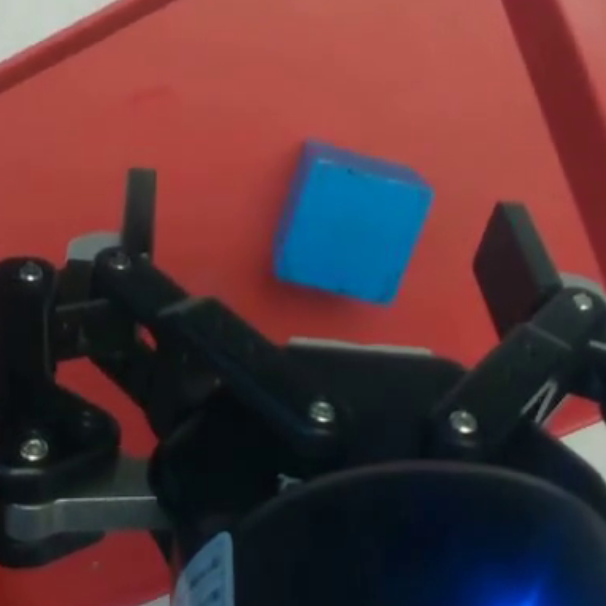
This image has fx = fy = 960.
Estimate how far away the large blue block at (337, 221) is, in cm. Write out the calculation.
Physical span ≈ 5.2 cm
Edges: (286, 207), (415, 244)
Span in the image = sqrt((415 - 286)^2 + (244 - 207)^2) = 134 px
Distance from the camera = focal length * physical span / span in the image = 960 * 5.2 / 134 = 37.3 cm
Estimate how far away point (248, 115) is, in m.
0.41
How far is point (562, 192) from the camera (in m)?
0.42
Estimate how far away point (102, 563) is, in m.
0.49
